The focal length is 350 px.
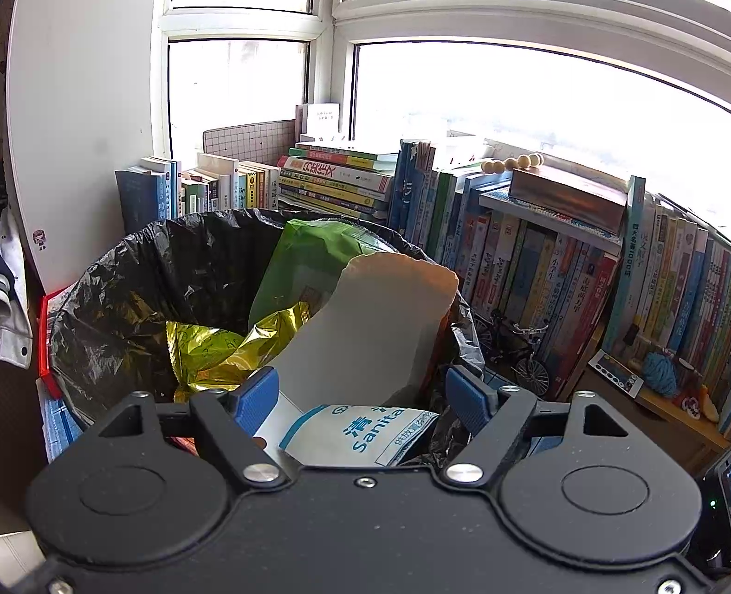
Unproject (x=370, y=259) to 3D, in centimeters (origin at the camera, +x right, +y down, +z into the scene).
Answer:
(0.4, -2.7, 24.4)

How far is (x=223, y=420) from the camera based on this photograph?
0.254 ft

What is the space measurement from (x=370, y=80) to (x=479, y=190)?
0.52m

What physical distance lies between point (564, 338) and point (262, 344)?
386mm

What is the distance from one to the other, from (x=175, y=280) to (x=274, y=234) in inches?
4.26

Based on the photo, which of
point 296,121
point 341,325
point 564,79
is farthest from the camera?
point 296,121

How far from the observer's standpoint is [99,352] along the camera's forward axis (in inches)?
7.14

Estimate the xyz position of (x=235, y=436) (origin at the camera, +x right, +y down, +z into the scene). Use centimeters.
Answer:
(-3.0, 3.2, 7.1)

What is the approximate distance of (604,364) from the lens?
0.37 meters

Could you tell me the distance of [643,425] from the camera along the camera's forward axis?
33.5 cm

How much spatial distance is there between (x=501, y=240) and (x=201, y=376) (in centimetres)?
40.5

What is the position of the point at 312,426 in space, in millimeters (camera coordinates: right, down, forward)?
(-37, 89, 226)

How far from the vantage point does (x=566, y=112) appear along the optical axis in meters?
0.51

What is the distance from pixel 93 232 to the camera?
0.52 m

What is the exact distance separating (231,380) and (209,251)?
0.13 metres

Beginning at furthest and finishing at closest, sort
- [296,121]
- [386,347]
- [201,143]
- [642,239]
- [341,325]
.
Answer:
1. [296,121]
2. [201,143]
3. [642,239]
4. [341,325]
5. [386,347]

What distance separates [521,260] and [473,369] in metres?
0.36

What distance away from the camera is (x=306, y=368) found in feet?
0.92

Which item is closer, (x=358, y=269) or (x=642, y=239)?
(x=358, y=269)

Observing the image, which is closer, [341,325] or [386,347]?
[386,347]

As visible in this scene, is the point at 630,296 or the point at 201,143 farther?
the point at 201,143

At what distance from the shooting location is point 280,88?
729 millimetres

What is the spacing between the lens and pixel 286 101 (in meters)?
0.76
